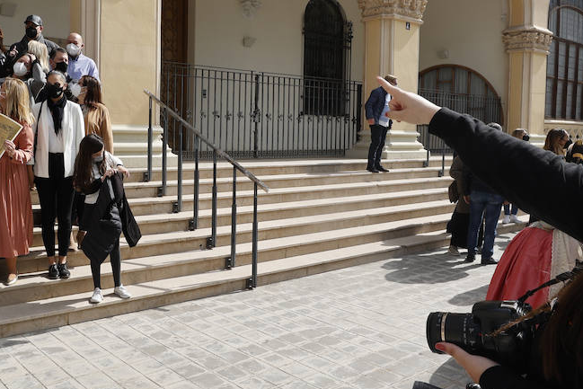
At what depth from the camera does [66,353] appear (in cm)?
416

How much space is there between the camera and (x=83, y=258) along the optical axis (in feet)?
18.5

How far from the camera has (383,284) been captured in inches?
272

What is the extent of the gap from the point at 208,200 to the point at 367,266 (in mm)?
2122

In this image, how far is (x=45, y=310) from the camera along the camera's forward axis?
4661 mm

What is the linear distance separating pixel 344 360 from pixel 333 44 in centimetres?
1385

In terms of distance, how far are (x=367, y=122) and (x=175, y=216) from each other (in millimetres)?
5549

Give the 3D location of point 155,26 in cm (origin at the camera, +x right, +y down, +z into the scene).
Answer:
(-181, -226, 761)

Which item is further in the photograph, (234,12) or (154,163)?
(234,12)

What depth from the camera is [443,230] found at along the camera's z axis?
32.2 feet

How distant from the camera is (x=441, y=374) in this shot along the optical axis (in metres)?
4.46

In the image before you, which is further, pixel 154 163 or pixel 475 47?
pixel 475 47

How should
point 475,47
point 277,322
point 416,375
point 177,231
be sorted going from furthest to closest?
point 475,47 > point 177,231 > point 277,322 > point 416,375

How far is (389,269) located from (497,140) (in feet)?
20.5

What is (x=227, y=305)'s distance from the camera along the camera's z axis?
18.6 ft

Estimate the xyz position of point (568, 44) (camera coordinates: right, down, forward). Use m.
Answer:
(8.03, -4.56, 19.47)

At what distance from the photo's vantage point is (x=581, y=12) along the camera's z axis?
782 inches

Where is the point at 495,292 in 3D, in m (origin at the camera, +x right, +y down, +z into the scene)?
(1.23, 0.60, 4.10)

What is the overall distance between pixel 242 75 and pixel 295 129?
1909 mm

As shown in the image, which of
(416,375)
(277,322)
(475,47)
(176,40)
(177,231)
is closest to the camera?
(416,375)

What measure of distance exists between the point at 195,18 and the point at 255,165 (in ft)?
19.6

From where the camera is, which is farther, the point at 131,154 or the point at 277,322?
the point at 131,154

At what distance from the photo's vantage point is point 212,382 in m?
3.94
